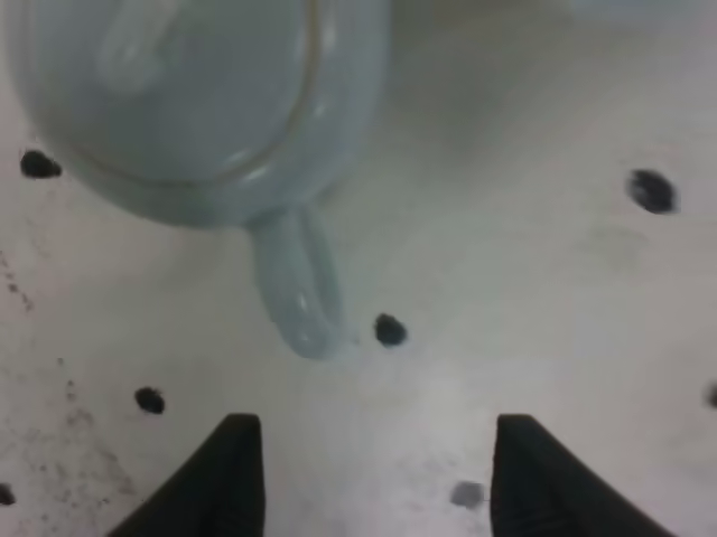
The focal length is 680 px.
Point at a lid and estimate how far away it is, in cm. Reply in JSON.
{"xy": [170, 92], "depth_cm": 10.7}
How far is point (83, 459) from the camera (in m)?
0.22
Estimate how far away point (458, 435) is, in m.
0.21
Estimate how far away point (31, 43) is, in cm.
10.9
